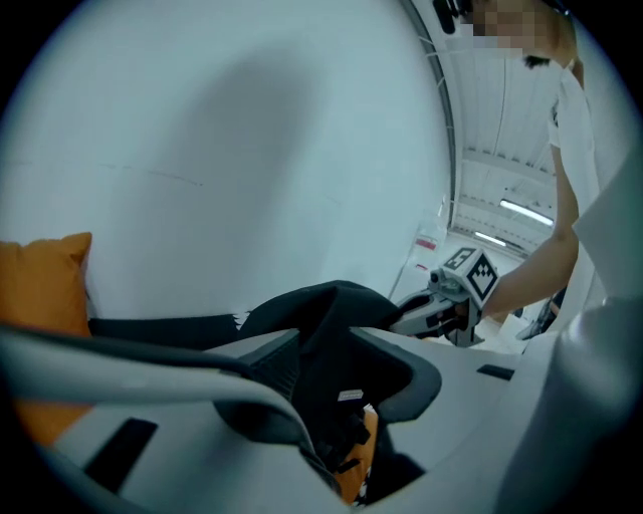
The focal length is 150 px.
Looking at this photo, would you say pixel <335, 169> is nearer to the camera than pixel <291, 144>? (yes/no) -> no
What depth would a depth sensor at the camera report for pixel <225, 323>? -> 33.6cm
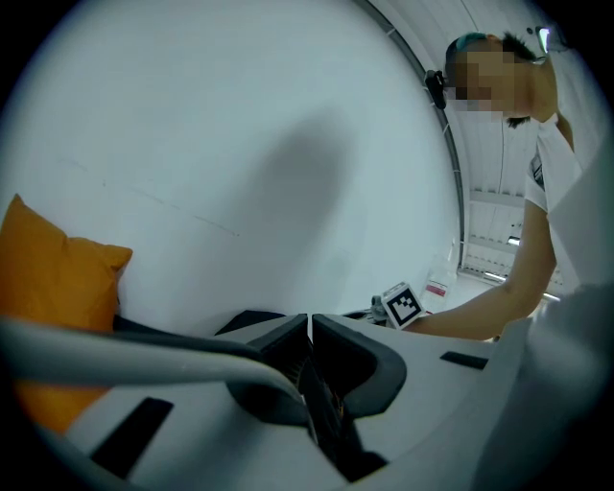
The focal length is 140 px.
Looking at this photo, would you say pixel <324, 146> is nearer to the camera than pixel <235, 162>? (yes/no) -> no
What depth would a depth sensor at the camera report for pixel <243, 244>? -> 31.1cm
